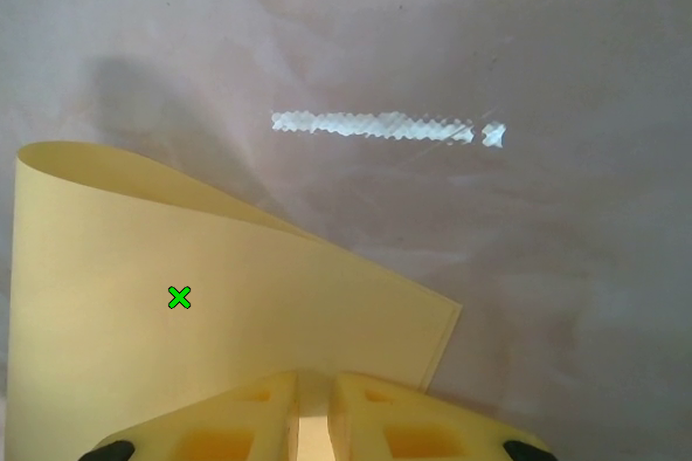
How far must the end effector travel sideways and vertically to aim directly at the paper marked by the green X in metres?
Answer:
left 0.028 m, up 0.020 m
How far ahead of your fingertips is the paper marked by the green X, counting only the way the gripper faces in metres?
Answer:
roughly 0.005 m
